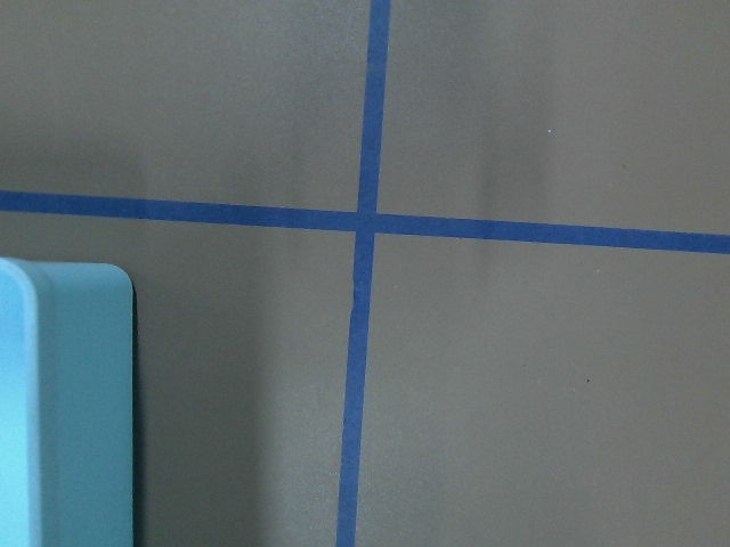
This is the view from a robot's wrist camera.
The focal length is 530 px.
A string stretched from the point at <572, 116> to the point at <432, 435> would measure 19cm.
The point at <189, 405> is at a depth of 28cm.
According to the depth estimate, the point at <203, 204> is 27cm from the camera.
